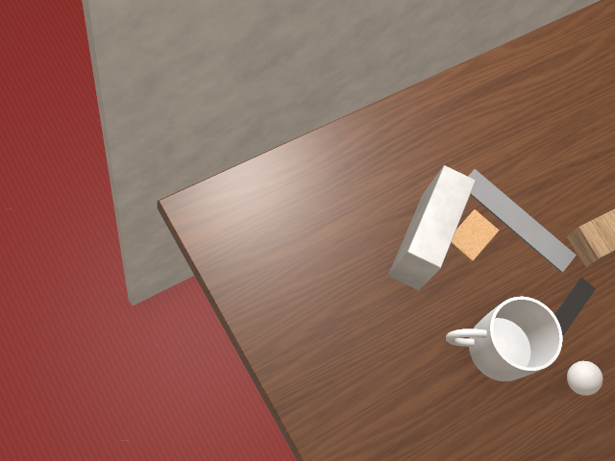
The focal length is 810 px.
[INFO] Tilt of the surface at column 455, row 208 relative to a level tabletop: 0 degrees
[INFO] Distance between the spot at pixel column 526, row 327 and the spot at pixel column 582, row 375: 0.089 m
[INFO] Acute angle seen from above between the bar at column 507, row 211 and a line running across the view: 42 degrees
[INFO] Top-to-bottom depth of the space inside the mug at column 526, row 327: 0.078 m
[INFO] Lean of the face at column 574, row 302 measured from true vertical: 90 degrees
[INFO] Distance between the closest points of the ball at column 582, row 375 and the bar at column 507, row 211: 0.125 m
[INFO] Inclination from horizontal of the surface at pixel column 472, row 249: 0 degrees
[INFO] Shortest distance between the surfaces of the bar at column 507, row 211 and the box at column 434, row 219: 0.034 m
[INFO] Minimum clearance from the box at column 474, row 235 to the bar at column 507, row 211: 0.018 m
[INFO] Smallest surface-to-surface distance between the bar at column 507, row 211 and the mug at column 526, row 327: 0.099 m
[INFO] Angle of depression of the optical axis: 67 degrees
